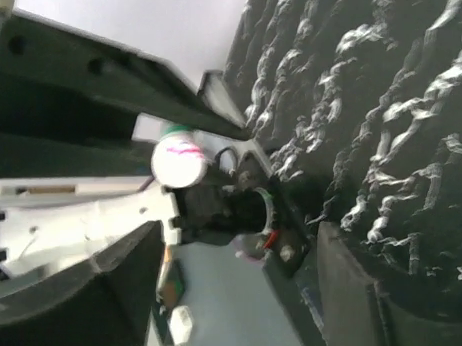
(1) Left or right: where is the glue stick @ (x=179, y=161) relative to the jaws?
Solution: Left.
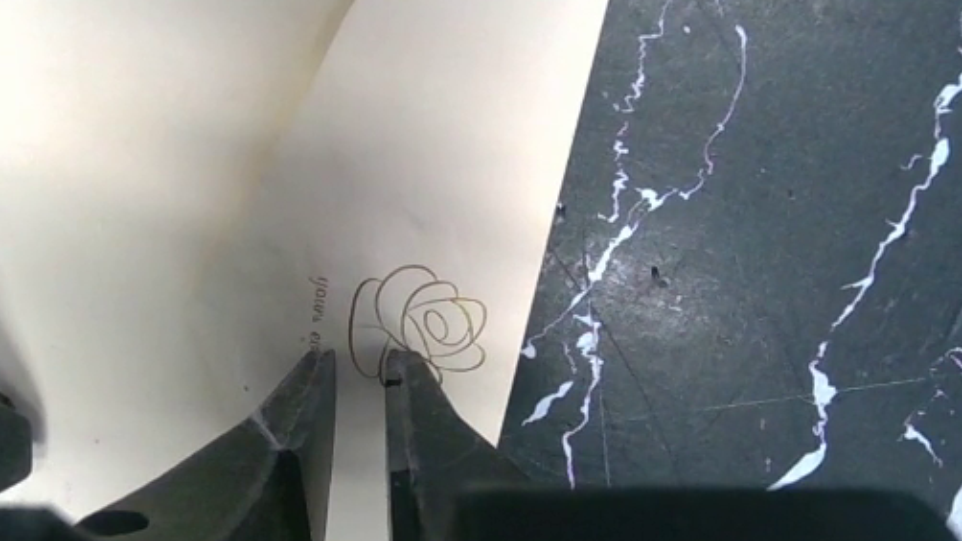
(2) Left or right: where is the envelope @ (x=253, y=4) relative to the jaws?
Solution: Left.
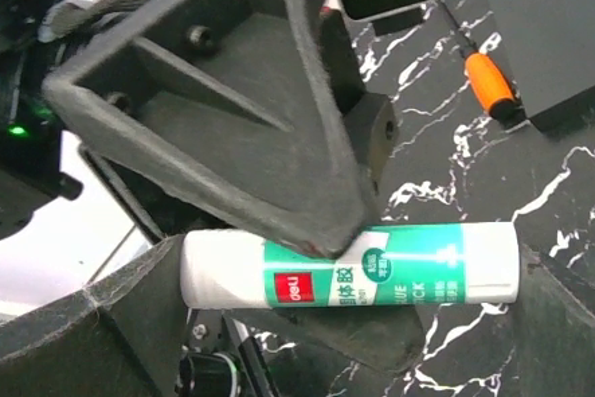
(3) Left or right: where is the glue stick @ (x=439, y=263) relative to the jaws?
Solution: Right.
